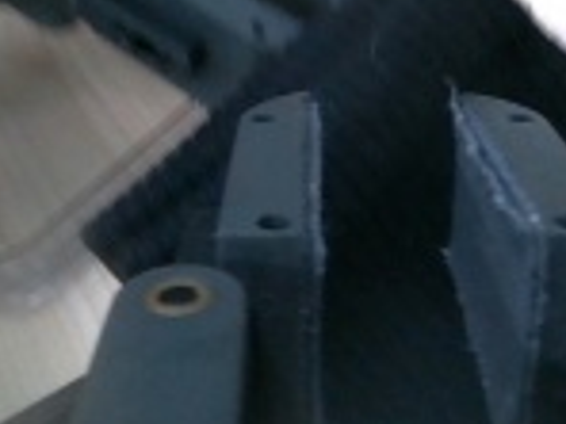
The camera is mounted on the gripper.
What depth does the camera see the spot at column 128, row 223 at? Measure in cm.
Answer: The camera is 13.1 centimeters from the spot at column 128, row 223.
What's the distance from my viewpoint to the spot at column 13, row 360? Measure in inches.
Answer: I'd say 7.8 inches.
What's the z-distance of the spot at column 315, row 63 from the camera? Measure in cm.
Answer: Estimated at 12.4 centimeters.
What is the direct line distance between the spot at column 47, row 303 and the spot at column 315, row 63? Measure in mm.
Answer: Straight line: 108 millimeters.
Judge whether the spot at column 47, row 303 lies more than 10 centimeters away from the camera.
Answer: yes
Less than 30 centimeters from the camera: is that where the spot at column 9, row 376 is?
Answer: yes
